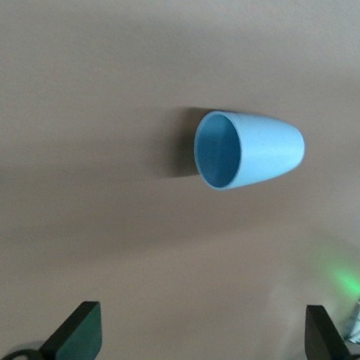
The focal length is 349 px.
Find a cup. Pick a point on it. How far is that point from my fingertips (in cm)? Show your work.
Where the fingertips would meet: pixel (203, 323), depth ≈ 16.4 cm
Cup: pixel (248, 150), depth ≈ 32.5 cm
Ahead = object depth - fingertip depth = 32.5 - 16.4 = 16.1 cm
Right of the fingertips ≈ 3.2 cm
Down from the fingertips ≈ -10.1 cm
Straight-line distance = sqrt(ahead^2 + right^2 + down^2) = sqrt(16.1^2 + 3.2^2 + (-10.1)^2) = 19.3 cm
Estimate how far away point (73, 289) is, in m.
0.385
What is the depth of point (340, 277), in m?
0.730
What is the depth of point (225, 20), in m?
0.323
